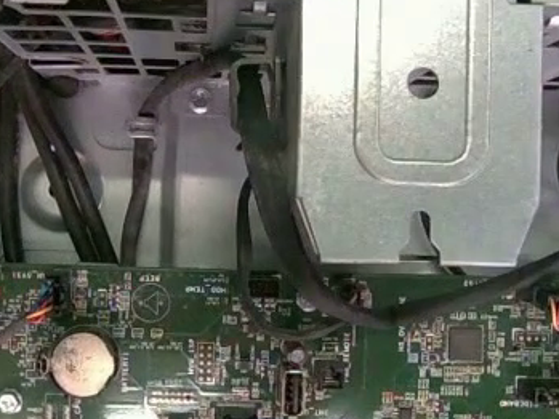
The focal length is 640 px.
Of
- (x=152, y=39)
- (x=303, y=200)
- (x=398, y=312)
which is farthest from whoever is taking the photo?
(x=398, y=312)

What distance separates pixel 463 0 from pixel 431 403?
137 mm

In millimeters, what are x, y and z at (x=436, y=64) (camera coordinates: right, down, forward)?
(31, -29, 128)

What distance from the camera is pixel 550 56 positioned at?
0.178m

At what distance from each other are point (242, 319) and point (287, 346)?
1.7 centimetres

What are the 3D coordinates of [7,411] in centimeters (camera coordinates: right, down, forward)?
(-8.8, 6.5, 19.7)

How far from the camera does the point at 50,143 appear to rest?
0.206 metres

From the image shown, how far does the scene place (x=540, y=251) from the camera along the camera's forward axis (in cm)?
23.4

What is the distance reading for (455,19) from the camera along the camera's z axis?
0.423 ft

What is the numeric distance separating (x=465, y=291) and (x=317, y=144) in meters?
0.103

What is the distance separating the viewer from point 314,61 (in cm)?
12.6

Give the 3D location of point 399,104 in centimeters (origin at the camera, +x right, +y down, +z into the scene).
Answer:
(2.3, -2.1, 12.7)

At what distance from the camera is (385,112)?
0.127 meters

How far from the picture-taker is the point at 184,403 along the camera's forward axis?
8.06 inches

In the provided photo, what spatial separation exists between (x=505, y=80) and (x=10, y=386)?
17.1 cm

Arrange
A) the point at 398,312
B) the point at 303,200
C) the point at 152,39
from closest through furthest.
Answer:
1. the point at 303,200
2. the point at 152,39
3. the point at 398,312

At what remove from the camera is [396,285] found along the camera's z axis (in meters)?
0.213

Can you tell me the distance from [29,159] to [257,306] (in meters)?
0.094

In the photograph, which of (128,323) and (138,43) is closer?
(138,43)

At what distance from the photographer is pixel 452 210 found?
0.421 feet

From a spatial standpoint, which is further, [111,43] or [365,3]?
[111,43]
